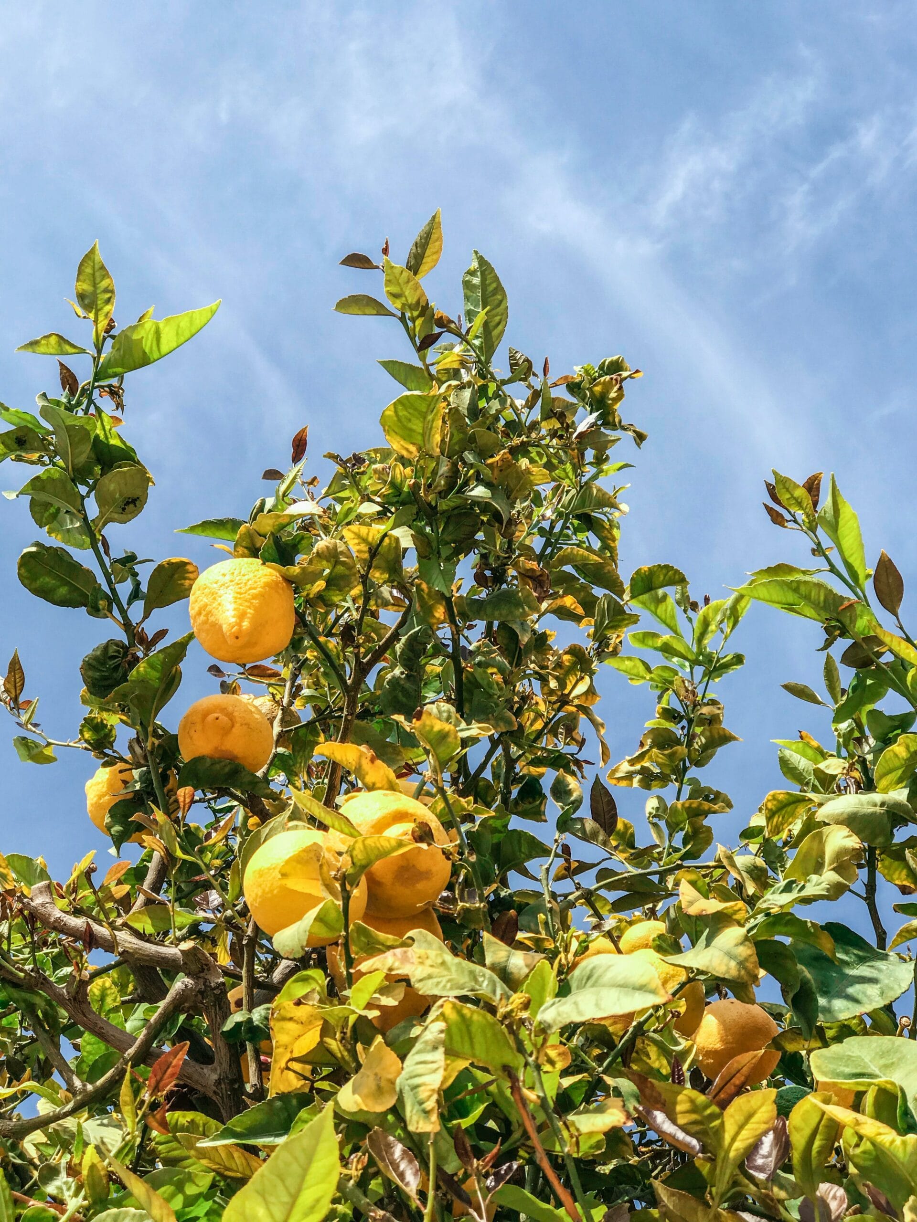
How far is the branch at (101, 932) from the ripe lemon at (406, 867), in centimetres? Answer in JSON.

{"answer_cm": 31.0}

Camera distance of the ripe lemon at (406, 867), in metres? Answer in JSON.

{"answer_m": 0.976}

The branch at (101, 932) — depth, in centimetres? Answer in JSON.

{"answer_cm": 115.9}

